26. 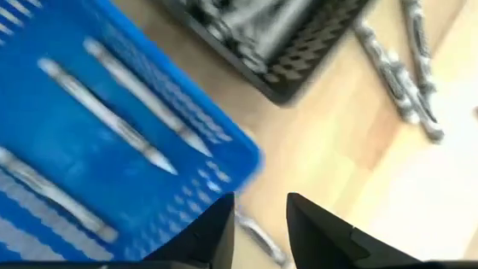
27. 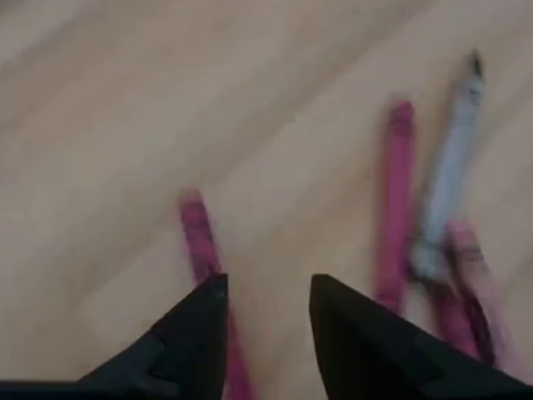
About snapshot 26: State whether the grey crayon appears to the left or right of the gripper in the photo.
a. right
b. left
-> a
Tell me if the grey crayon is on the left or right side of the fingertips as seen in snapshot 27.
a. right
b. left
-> a
